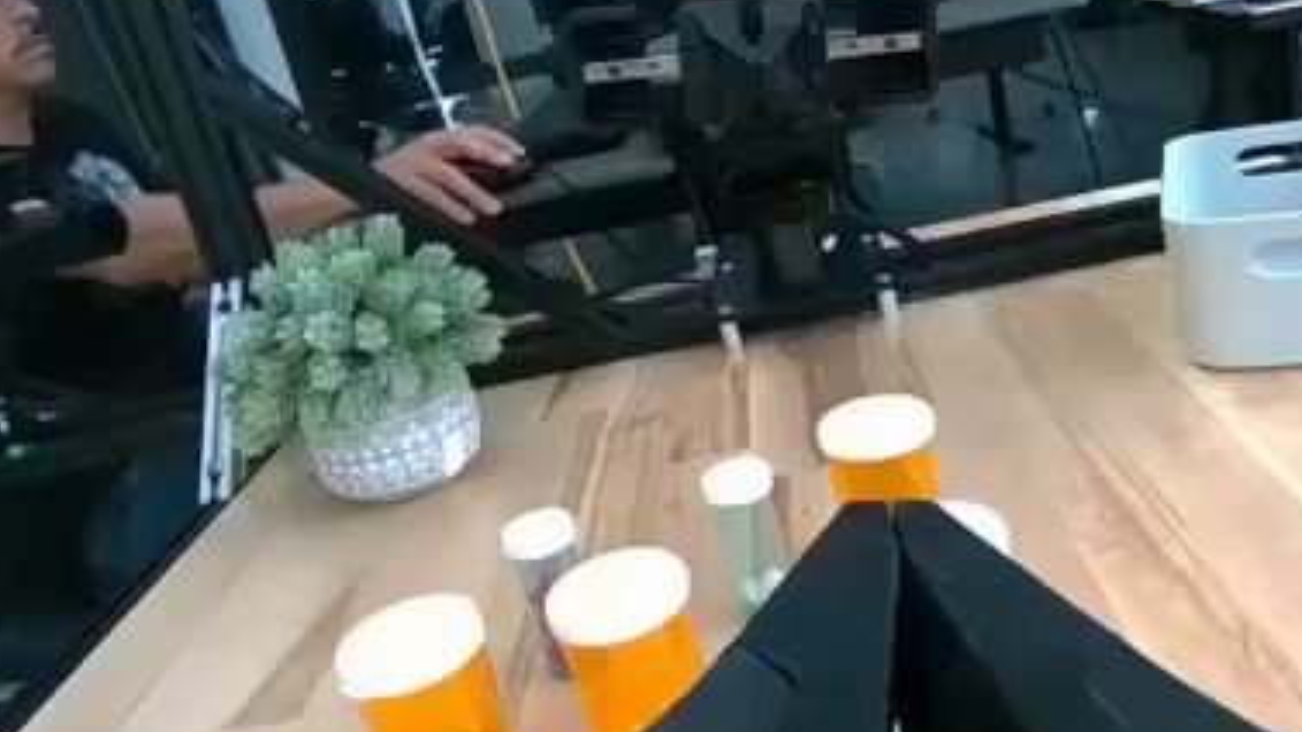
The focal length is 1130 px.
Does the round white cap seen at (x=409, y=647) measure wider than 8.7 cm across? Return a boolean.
false
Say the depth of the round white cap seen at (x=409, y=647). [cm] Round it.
35
